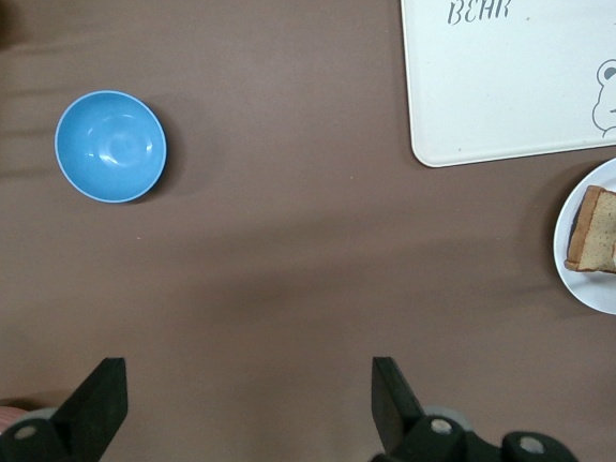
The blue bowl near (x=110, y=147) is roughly 133 mm across.
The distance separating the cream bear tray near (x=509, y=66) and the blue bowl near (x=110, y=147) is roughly 528 mm.
